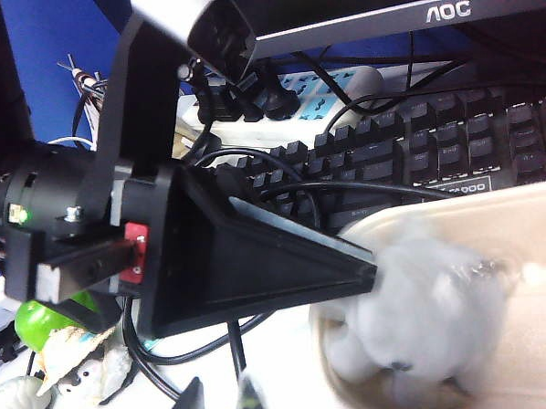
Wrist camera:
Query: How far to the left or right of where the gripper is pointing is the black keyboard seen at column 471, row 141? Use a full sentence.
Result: Taken left-right from the claw, the black keyboard seen at column 471, row 141 is located 5.6 inches right.
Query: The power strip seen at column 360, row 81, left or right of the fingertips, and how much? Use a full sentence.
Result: Measured left/right from the fingertips, the power strip seen at column 360, row 81 sits 4.0 inches right.
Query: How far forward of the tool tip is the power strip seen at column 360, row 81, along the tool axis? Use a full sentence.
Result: Along where the gripper points, the separation between its tips and the power strip seen at column 360, row 81 is 14.5 inches.
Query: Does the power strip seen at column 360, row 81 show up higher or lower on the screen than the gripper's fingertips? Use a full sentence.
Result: The power strip seen at column 360, row 81 is higher in the image.
